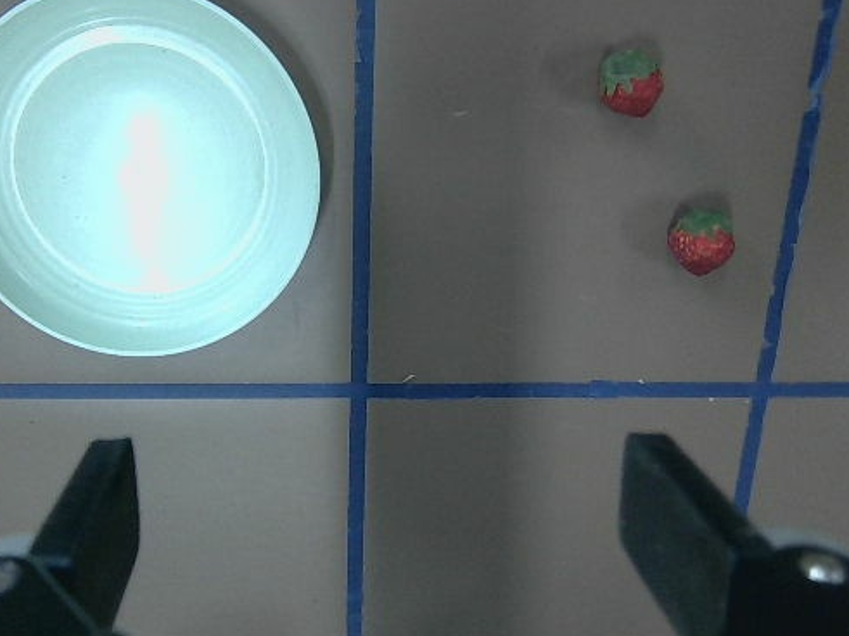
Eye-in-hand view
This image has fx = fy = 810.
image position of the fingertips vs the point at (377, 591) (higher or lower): Higher.
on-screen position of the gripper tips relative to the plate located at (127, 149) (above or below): Below.
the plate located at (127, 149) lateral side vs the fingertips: Left.
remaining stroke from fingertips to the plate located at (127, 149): 285 mm.
